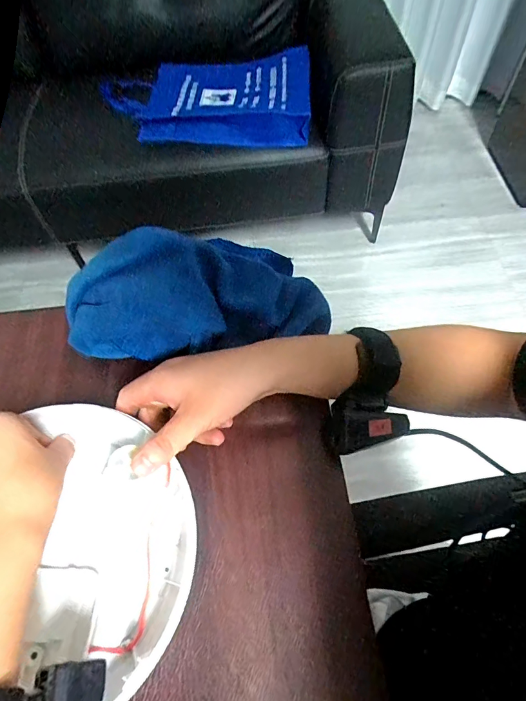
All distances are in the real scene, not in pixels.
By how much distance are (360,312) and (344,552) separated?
3.598 feet

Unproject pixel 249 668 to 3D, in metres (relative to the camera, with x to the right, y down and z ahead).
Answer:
(-0.009, 0.205, 0.268)

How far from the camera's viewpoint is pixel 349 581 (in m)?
0.292

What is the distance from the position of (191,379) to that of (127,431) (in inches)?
3.06

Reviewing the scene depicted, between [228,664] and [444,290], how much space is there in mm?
1361

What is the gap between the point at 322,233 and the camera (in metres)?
1.499

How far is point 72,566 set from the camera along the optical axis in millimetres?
296

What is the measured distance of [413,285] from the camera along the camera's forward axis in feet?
4.840

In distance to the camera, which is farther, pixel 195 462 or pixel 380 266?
pixel 380 266

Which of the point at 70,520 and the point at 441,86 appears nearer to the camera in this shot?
the point at 70,520

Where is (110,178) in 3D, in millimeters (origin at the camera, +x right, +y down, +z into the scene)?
(-499, -564, 1364)

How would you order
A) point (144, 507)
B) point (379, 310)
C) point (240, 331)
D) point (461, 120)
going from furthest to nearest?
point (461, 120)
point (379, 310)
point (240, 331)
point (144, 507)

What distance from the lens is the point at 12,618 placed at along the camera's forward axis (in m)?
0.194

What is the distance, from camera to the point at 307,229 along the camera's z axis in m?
1.488

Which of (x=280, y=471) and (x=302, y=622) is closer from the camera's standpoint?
(x=302, y=622)

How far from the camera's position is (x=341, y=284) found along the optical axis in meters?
1.460

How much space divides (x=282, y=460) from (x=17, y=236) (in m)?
1.571

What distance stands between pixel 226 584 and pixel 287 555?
0.153 ft

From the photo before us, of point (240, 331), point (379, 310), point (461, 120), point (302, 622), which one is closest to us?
point (302, 622)

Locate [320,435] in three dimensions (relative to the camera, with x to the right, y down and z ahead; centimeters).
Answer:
(4.6, 6.9, 33.5)

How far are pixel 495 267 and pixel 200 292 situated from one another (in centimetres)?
138.6

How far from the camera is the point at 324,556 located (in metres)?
0.300

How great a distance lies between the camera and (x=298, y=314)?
0.370 meters
